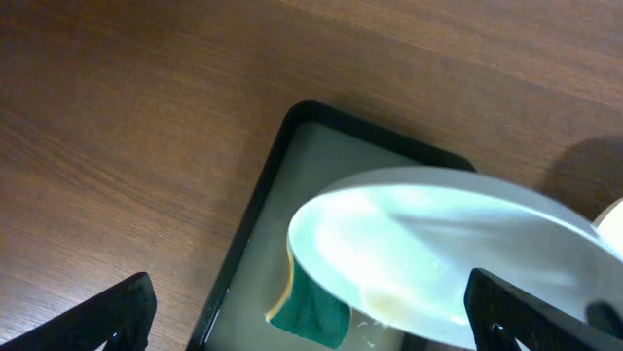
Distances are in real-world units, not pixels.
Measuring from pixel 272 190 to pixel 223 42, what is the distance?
0.589ft

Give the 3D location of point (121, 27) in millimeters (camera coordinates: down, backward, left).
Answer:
(-170, -360, 220)

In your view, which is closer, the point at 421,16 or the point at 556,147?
the point at 556,147

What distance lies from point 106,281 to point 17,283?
0.088 metres

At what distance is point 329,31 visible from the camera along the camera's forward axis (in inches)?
14.11

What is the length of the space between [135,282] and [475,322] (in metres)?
0.097

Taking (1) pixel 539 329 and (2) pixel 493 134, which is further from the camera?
(2) pixel 493 134

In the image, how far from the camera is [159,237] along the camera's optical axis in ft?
1.038

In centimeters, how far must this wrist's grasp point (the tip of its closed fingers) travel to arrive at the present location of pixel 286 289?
19.9

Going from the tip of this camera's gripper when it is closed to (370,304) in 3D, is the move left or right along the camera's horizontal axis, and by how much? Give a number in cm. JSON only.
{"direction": "right", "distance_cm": 4.5}

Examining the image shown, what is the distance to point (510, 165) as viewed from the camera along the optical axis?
329mm

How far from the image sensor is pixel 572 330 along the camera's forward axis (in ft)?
0.198

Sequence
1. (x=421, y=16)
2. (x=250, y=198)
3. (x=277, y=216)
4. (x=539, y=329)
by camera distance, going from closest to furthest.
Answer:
(x=539, y=329)
(x=250, y=198)
(x=277, y=216)
(x=421, y=16)

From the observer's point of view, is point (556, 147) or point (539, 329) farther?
point (556, 147)

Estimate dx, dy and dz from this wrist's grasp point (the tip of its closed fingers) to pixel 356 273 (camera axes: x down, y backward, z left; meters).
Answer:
(0.038, -0.138, -0.034)

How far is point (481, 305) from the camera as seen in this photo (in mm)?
87

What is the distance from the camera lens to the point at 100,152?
1.091 feet

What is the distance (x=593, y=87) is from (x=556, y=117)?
0.057m

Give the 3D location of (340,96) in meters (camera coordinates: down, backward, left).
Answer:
(-0.087, -0.344, -0.030)

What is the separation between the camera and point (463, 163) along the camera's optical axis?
289mm

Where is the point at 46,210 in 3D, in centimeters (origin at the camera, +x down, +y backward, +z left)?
(3.5, -32.2, 27.4)

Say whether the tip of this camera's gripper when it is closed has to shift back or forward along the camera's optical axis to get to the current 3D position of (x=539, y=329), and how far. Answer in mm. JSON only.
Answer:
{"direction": "back", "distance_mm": 29}

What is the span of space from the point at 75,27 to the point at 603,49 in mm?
601

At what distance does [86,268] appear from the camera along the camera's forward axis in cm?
31.1

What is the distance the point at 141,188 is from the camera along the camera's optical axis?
32.6 centimetres

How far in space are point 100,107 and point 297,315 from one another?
0.301 meters

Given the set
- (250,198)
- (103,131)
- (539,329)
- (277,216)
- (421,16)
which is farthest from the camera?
(421,16)
